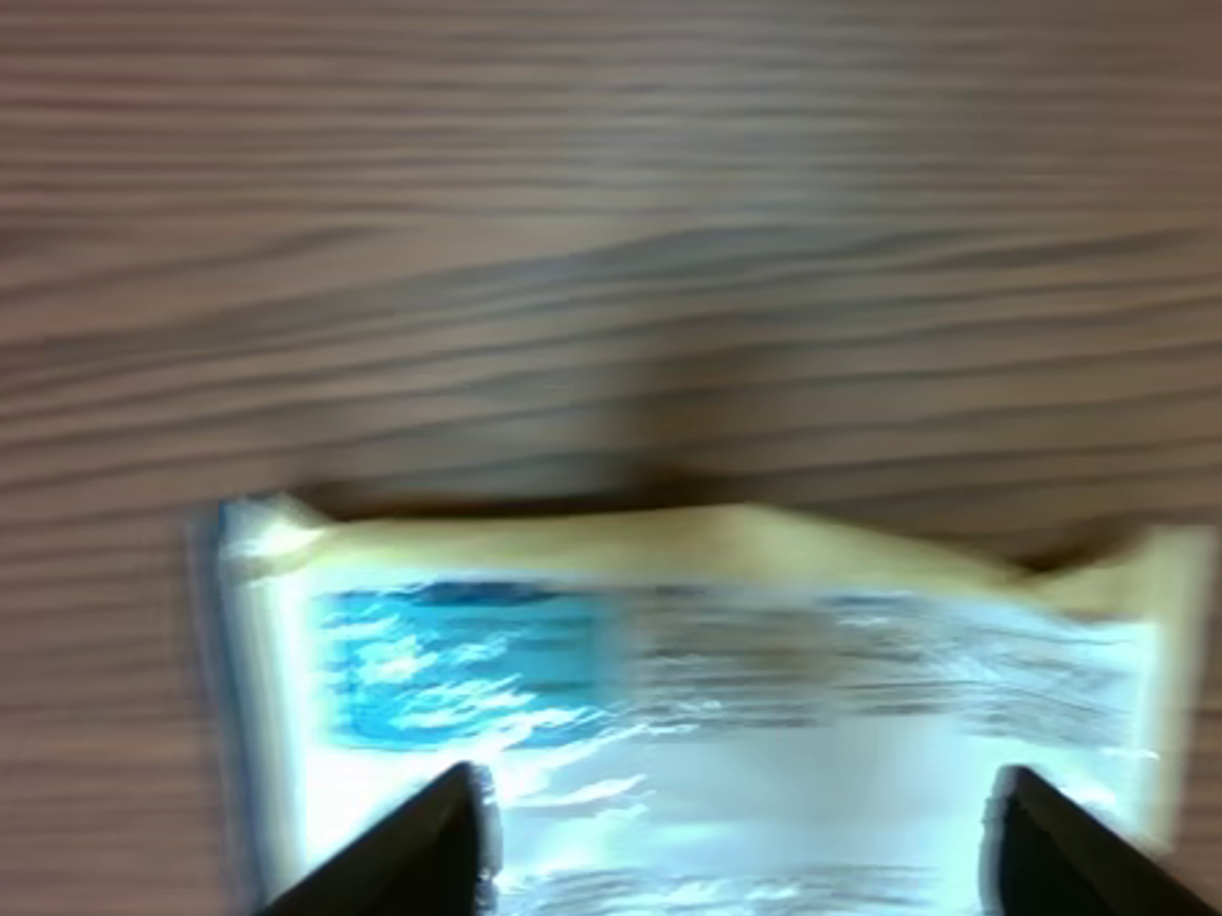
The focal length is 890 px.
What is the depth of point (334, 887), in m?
0.066
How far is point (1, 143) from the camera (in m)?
0.191
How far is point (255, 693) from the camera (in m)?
0.216
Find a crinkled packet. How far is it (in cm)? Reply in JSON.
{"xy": [739, 684], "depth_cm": 21.3}
